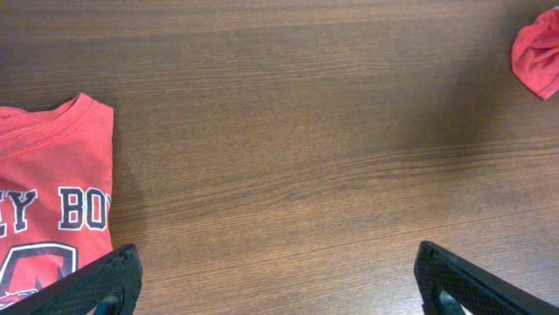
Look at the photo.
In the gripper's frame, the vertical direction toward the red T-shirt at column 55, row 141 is down.
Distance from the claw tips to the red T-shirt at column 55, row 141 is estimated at 316 mm.
